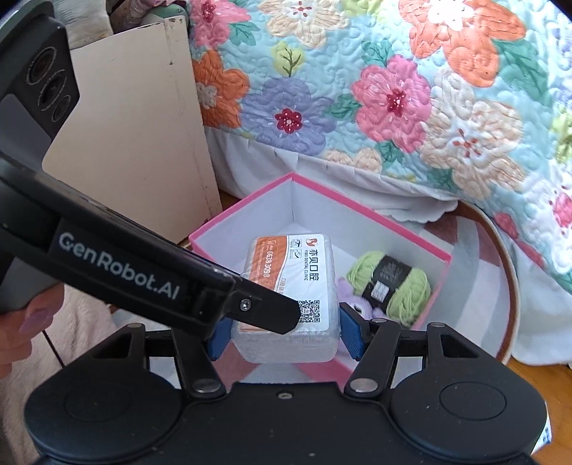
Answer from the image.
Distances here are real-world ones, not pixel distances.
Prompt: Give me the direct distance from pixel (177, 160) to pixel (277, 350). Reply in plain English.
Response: distance from pixel (177, 160) to pixel (277, 350) is roughly 14.8 in

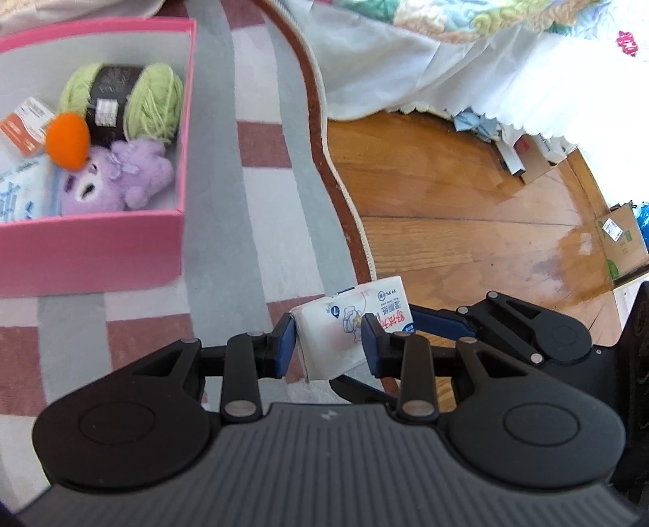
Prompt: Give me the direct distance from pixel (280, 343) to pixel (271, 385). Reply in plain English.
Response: distance from pixel (280, 343) to pixel (271, 385) is roughly 5.3 in

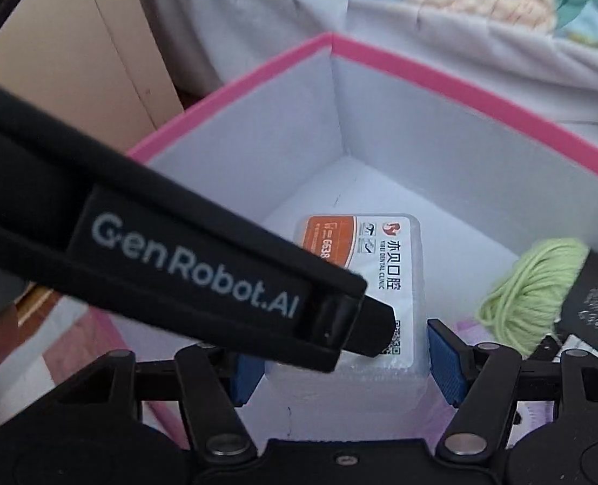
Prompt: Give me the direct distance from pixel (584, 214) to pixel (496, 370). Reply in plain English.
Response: distance from pixel (584, 214) to pixel (496, 370) is roughly 5.7 in

